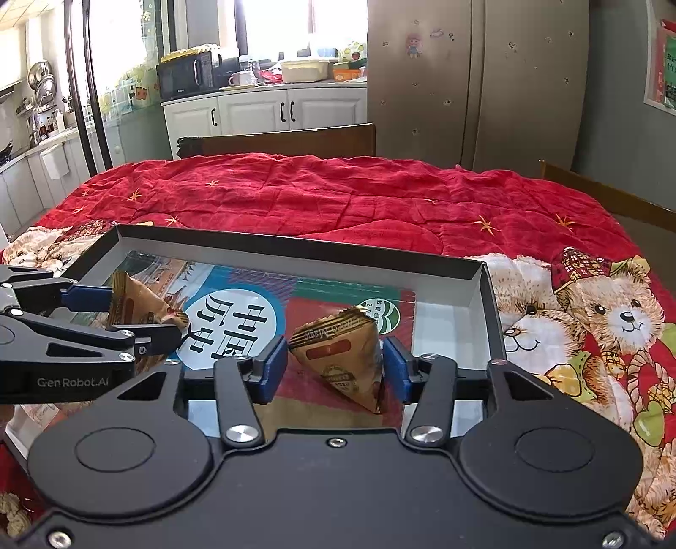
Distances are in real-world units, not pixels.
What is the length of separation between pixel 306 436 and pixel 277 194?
331mm

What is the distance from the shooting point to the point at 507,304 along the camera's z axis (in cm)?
21.3

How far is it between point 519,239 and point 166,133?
2.33 metres

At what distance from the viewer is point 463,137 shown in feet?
3.62

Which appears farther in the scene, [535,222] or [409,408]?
[535,222]

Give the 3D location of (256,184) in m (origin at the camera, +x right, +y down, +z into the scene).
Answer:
(-0.103, -0.105, 0.391)

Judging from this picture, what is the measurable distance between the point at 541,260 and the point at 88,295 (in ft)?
1.22

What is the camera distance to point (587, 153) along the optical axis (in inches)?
37.67

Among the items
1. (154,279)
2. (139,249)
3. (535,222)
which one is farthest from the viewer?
(535,222)

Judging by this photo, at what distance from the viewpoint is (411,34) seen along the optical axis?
0.92m

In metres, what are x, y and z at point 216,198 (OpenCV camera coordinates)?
(-0.147, -0.083, 0.364)

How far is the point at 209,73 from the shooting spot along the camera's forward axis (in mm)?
1498

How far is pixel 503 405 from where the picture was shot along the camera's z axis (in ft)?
0.20

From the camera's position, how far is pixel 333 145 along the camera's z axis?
61.8 centimetres

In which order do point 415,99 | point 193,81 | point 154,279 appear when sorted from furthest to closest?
point 193,81 → point 415,99 → point 154,279

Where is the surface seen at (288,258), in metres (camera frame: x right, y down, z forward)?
(-0.035, -0.005, 0.228)

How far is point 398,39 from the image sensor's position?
37.11 inches

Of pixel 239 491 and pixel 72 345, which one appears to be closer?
pixel 239 491

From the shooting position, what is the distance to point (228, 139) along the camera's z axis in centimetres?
64.4

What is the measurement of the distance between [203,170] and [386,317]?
15.38 inches

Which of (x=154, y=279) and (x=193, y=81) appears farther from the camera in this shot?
(x=193, y=81)

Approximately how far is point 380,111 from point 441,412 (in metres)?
1.26

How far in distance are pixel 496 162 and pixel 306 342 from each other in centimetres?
127.4
